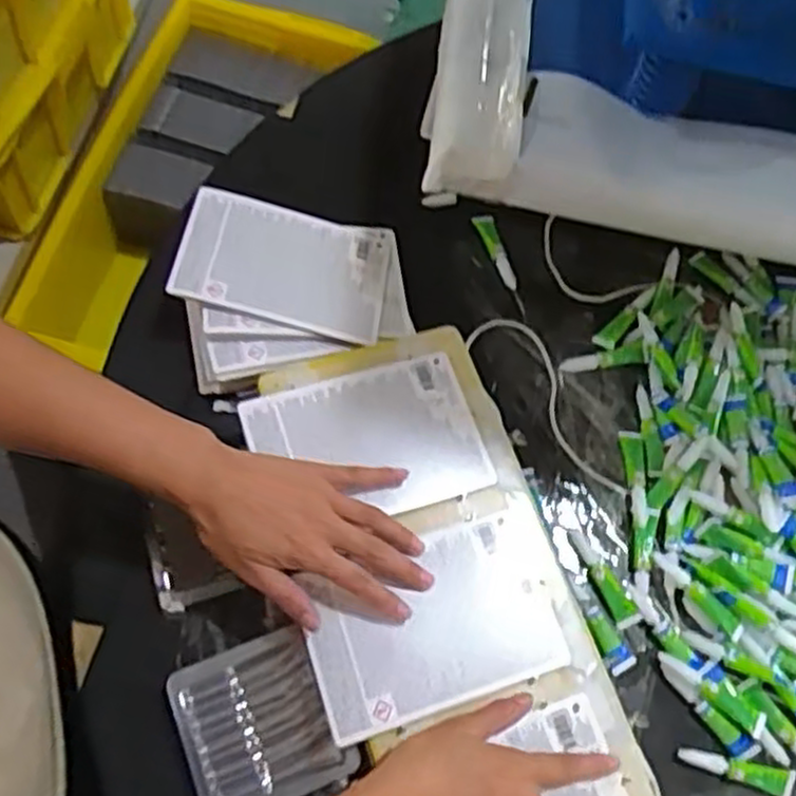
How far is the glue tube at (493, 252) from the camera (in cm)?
72.3
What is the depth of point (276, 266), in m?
0.654
